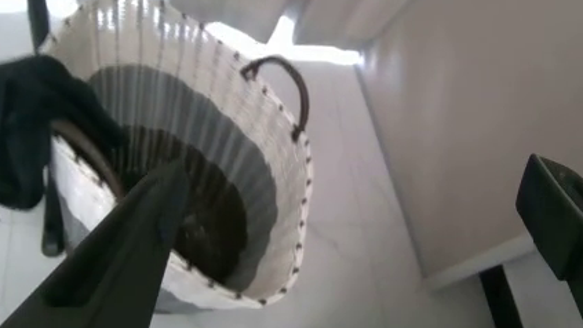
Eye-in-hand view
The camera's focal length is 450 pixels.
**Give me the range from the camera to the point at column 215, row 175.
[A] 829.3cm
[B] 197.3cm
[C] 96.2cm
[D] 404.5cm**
C

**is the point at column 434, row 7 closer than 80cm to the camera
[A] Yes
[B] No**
B

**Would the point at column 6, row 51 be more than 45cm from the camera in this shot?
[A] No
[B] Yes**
B

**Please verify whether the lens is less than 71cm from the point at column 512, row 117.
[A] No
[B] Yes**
A

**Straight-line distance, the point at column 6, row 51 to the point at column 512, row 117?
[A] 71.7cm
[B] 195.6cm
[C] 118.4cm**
C

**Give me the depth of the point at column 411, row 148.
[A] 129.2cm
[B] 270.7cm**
A

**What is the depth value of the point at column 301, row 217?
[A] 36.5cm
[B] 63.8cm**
B

